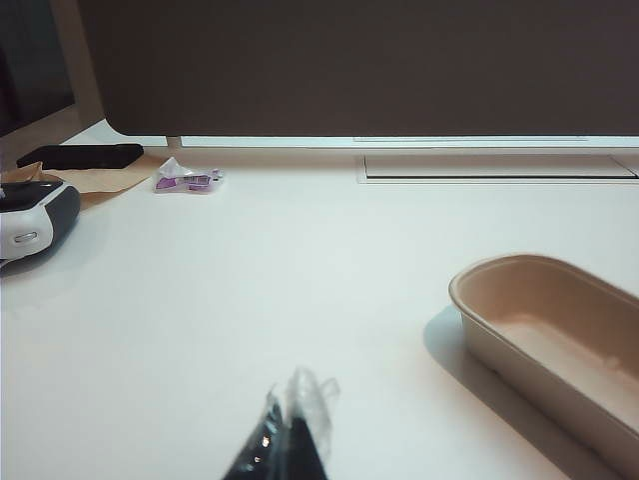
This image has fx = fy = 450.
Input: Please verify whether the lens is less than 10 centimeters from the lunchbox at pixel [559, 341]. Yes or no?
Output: no
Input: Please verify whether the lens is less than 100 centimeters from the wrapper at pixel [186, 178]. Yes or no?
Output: yes
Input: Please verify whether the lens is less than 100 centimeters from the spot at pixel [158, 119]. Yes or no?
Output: yes
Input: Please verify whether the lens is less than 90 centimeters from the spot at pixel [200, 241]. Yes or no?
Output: yes
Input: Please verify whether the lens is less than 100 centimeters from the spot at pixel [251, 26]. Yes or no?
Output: yes
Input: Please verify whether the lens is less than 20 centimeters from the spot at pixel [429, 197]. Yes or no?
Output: no
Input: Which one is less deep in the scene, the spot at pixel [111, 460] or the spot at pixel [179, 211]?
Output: the spot at pixel [111, 460]
